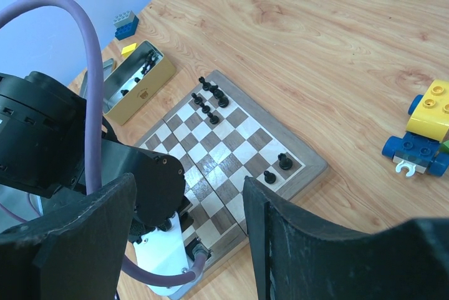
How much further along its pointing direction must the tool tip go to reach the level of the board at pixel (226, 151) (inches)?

Only counting the approach direction, the board is forward of the fingertip plane by 7.5 in.

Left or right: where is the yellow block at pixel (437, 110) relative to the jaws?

In this image, the yellow block at pixel (437, 110) sits on the gripper's right.

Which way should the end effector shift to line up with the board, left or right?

With respect to the fingers, the board is located on the right.

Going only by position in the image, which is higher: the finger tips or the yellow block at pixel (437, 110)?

The yellow block at pixel (437, 110) is higher in the image.

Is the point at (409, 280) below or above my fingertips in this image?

In the image, the point at (409, 280) is below the fingertips.

